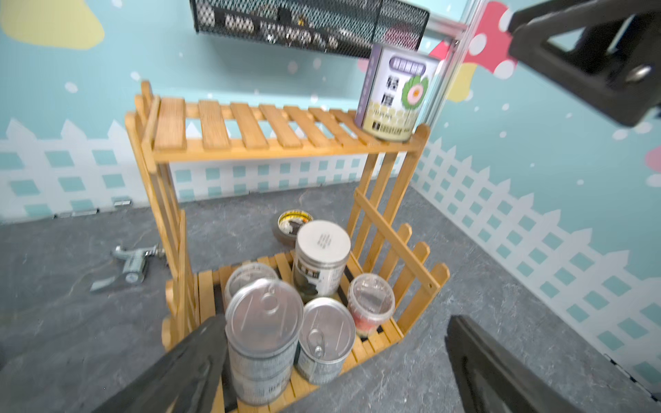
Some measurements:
What forward distance along the approach axis separates the fingertips from the tall tin at <400, 71>?
[1] 42.6 cm [2] 93.2 cm [3] 19.5 cm [4] 203.7 cm
[3] 19.5 cm

How far should the fingers shift up or down, in the wrist frame, to be in line with the tall tin at <400, 71>?
[1] down by 9.2 cm [2] up by 9.2 cm
[2] up by 9.2 cm

Where is the tall tin at <400, 71> left-right relative to the gripper fingers, and how far?
[1] left by 6.6 cm [2] right by 6.6 cm
[2] right by 6.6 cm

